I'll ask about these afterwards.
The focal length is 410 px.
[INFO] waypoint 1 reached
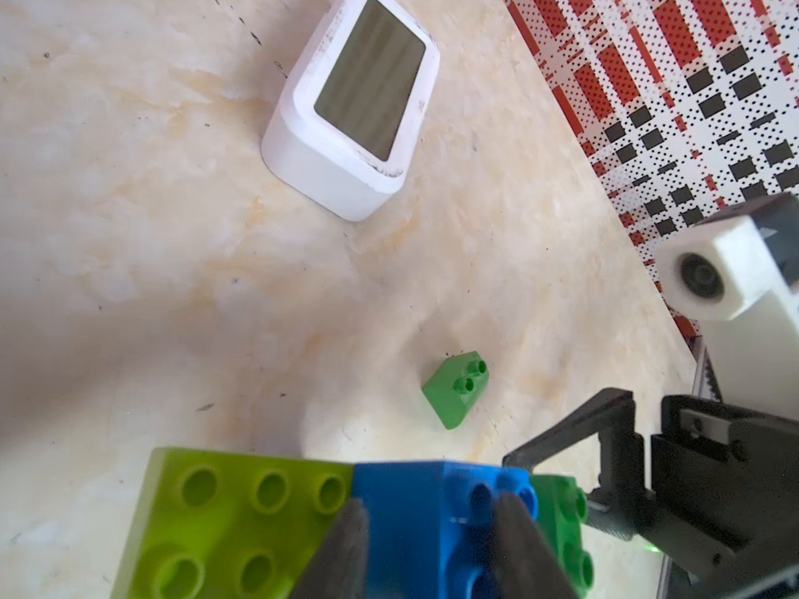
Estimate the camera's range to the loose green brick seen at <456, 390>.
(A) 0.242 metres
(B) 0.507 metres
A
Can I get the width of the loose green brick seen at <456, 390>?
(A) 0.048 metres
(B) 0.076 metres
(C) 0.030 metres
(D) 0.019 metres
C
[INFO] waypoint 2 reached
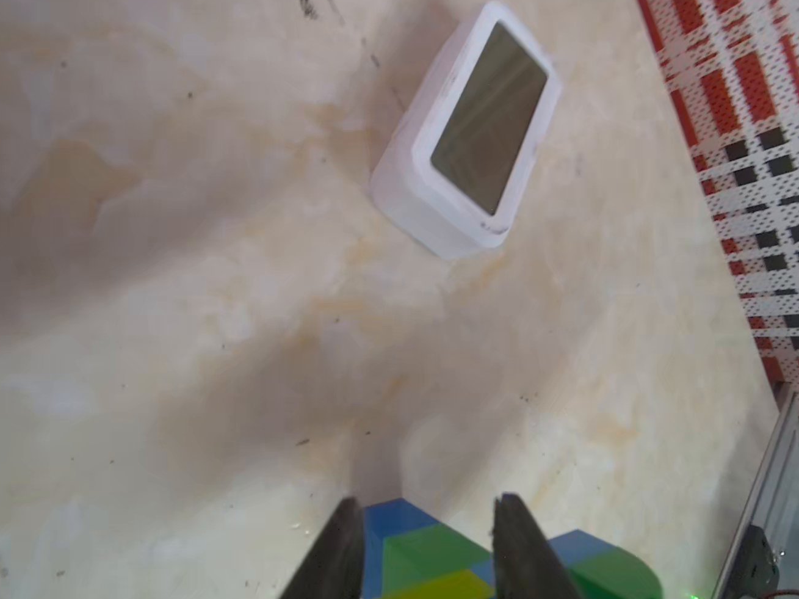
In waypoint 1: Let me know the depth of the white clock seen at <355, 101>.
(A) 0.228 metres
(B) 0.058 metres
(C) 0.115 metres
A
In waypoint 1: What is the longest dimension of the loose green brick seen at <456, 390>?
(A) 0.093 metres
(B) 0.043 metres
B
